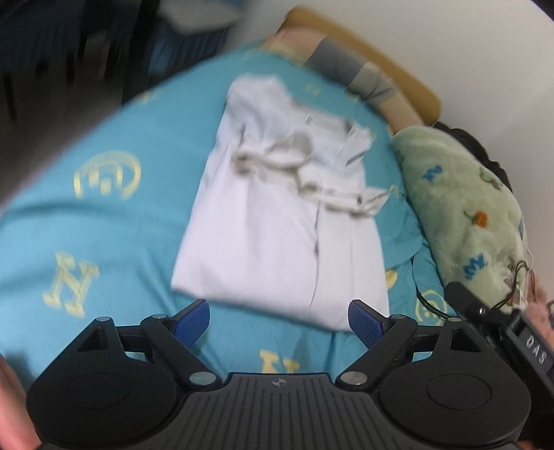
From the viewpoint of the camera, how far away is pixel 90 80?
30.48 inches

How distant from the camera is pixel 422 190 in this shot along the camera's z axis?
534 mm

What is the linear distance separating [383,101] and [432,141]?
316 mm

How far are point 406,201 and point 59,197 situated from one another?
651mm

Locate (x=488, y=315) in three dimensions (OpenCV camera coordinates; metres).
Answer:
(0.165, 0.059, 0.149)

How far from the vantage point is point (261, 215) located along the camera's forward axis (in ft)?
0.89

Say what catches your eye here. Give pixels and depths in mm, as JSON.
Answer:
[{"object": "teal bed", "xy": [104, 222], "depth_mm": 204}]

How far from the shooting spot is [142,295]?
7.55 inches

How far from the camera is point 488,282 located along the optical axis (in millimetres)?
387

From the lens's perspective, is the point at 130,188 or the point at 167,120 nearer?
the point at 130,188

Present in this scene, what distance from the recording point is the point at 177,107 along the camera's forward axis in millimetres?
341

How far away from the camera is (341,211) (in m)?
0.35

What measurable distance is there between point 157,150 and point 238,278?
0.626 ft

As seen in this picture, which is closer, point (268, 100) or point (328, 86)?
point (268, 100)

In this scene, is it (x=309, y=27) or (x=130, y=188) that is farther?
(x=309, y=27)

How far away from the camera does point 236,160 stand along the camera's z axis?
0.29 m

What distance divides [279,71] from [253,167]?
1.535 ft

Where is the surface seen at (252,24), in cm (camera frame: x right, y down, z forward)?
(-13.0, -106.2, 94.5)
